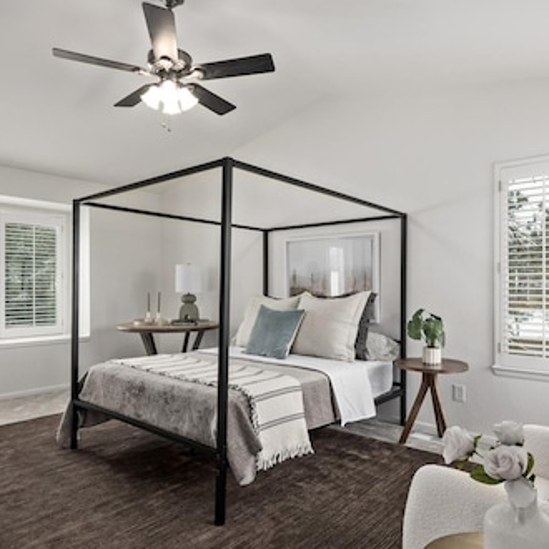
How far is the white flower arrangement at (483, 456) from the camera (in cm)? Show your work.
Opposite edges: (443, 457), (533, 457)
True span ≈ 21.3 cm
Apparent span = 533 − 443 = 90 px
Focal length ≈ 470 px
Distance = focal length × true span / apparent span = 470 × 21.3 / 90 = 111.2 cm
